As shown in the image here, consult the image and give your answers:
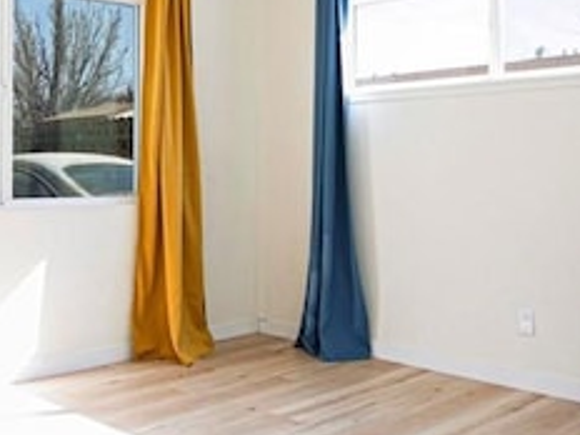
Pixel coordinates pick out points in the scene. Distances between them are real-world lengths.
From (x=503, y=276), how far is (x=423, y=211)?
0.52m

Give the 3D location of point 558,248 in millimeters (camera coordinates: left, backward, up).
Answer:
(-1229, -3987, -139)

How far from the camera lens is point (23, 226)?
373 centimetres

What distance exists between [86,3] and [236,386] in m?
2.19

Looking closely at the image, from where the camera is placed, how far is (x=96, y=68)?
411 centimetres

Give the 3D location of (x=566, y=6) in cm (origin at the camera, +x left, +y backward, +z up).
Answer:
(-127, -394, 102)

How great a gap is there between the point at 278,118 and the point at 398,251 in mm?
1135

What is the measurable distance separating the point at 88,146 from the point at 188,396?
57.1 inches

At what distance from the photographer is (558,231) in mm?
3980

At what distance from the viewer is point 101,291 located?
4.13 metres

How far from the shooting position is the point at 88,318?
4.07 m

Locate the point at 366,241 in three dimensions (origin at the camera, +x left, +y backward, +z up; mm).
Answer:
(-401, -4590, -130)

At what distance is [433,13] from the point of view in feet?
14.2

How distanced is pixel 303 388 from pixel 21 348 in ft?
4.69

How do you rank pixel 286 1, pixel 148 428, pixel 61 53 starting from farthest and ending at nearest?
1. pixel 286 1
2. pixel 61 53
3. pixel 148 428

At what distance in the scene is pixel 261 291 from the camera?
5098 millimetres

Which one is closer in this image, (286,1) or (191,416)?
(191,416)

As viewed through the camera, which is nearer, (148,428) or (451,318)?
(148,428)

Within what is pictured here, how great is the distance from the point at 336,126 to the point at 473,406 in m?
1.63

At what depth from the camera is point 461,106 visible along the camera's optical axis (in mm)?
4218

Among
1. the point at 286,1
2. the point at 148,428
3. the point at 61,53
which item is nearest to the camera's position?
the point at 148,428

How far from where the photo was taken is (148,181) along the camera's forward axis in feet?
13.9

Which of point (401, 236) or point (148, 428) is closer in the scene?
point (148, 428)
